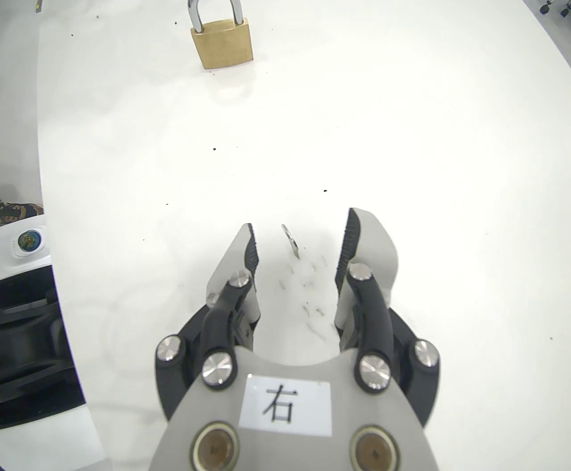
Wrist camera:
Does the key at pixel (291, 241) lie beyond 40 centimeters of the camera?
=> no
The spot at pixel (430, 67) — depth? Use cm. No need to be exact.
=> The camera is 20 centimeters from the spot at pixel (430, 67).
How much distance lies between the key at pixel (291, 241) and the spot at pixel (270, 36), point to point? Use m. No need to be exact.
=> Around 0.20 meters, point to point.
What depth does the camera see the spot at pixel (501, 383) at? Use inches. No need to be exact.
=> Approximately 6 inches.
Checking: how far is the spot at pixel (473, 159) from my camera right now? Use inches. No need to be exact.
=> Its depth is about 7 inches.
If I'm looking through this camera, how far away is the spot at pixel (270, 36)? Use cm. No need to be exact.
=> 20 centimeters or so.
